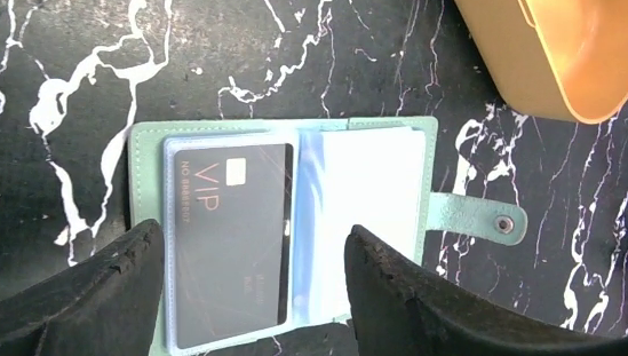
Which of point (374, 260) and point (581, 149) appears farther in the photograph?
point (581, 149)

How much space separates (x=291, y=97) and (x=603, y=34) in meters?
0.21

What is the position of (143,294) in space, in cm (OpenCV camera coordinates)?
(-4.2, 2.9, 11.9)

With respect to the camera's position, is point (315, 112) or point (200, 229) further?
point (315, 112)

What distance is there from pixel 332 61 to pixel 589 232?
26.1 cm

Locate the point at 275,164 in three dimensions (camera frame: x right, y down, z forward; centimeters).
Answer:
(-1.7, -0.6, 21.0)

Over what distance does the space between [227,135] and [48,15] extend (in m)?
0.08

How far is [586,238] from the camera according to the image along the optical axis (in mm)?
379

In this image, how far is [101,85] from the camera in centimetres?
17.5

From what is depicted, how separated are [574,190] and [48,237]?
1.087 feet

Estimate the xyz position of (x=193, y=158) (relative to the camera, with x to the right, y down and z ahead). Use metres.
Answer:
(-0.047, -0.008, 0.189)

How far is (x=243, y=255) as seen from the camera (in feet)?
0.69

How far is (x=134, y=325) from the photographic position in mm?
111

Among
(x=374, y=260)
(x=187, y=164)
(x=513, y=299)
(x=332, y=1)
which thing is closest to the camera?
(x=374, y=260)

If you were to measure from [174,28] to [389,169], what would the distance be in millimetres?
121

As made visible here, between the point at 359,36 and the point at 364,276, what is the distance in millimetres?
143

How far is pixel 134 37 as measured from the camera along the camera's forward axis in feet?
0.58

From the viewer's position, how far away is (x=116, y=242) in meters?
0.12

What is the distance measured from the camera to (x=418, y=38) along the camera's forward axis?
9.96 inches

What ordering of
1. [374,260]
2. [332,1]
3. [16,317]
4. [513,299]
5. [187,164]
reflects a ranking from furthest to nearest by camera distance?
[513,299]
[332,1]
[187,164]
[374,260]
[16,317]

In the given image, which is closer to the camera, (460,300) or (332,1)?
(460,300)

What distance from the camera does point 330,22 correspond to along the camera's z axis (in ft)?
0.73

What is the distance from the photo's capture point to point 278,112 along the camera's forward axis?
0.22 meters
